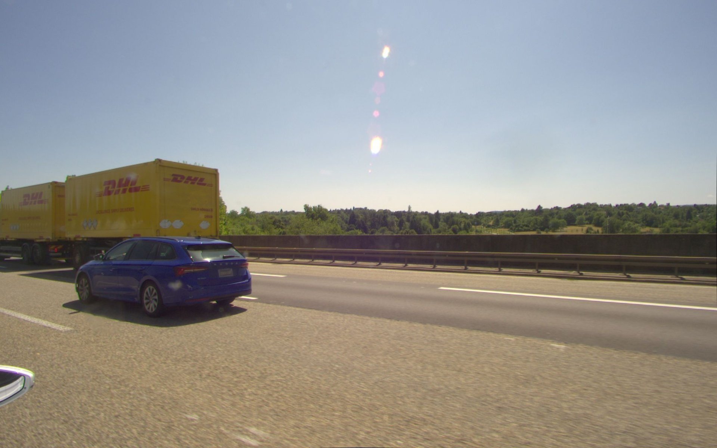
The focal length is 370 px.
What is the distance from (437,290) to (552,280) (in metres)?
4.77

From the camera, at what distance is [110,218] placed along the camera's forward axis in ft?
47.4

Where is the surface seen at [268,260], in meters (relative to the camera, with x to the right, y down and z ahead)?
(-4.99, 1.55, 20.18)

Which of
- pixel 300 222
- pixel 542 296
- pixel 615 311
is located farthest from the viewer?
pixel 300 222

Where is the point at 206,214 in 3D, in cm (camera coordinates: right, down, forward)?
(-587, -62, 1415)

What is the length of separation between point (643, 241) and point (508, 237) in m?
4.35

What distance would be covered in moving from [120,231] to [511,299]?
13.9m

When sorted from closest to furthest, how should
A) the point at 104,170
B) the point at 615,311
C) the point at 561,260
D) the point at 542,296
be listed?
the point at 615,311 < the point at 542,296 < the point at 561,260 < the point at 104,170

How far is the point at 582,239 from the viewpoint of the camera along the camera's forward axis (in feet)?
44.6

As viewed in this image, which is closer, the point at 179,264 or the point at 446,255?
the point at 179,264

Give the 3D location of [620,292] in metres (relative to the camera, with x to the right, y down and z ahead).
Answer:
(6.92, 1.57, 9.68)

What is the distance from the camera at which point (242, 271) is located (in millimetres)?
7016

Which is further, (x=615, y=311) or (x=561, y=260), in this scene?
(x=561, y=260)

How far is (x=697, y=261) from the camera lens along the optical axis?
11008 millimetres

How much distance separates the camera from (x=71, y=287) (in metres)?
10.6

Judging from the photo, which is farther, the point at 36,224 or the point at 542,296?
the point at 36,224

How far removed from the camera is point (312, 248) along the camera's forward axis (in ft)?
66.7

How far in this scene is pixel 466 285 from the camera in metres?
11.2

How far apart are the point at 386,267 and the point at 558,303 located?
8458mm

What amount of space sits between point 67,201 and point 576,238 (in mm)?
22676

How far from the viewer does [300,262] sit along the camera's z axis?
18564 mm

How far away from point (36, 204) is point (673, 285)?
88.7 ft

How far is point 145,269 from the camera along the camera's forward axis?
22.6 ft
